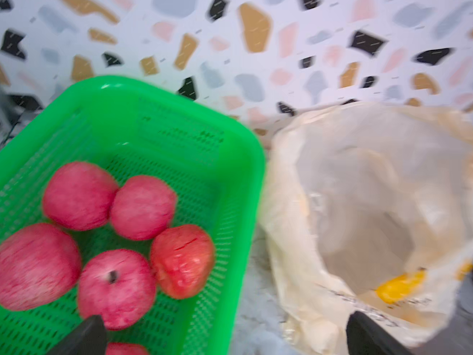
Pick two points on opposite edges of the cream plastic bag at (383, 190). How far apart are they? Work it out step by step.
Physical size ~ 31.0 cm
Opposite edges: (364, 102), (418, 344)
Apparent size = sqrt((418 - 364)**2 + (344 - 102)**2) = 248 px
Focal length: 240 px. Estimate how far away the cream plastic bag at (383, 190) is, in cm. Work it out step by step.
Distance from the camera = focal length * physical size / apparent size = 240 * 31.0 / 248 = 30.0 cm
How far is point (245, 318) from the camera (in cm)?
31.0
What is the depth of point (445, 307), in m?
0.28
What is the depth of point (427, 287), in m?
0.27
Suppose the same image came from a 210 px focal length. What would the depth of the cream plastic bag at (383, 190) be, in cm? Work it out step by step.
Distance from the camera = focal length * physical size / apparent size = 210 * 31.0 / 248 = 26.2 cm
